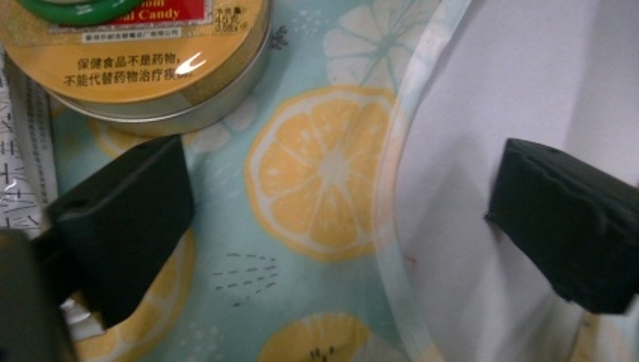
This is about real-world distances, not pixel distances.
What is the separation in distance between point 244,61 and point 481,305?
9.3 cm

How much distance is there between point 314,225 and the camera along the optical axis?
94 millimetres

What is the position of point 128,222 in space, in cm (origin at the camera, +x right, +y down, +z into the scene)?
(-3.7, 0.8, 6.4)

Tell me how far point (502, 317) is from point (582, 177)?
0.04m

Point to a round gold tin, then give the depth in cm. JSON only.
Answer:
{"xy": [142, 68], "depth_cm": 8.1}

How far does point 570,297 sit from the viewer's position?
2.59 inches

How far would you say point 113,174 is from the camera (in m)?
0.07

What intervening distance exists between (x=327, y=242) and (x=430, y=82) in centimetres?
6.2

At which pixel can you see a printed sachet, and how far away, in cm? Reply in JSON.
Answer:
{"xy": [26, 151], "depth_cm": 8.5}

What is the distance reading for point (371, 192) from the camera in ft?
0.31

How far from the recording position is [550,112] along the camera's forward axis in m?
0.11

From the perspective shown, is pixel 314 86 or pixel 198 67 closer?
pixel 198 67

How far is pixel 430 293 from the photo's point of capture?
0.295 ft

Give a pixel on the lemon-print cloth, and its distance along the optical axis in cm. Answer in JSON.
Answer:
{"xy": [317, 165], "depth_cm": 9.8}

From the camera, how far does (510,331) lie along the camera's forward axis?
0.09 meters

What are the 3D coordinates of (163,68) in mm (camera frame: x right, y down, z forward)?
(-39, -28, 81)

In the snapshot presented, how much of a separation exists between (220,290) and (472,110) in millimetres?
94

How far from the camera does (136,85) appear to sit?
0.08 meters
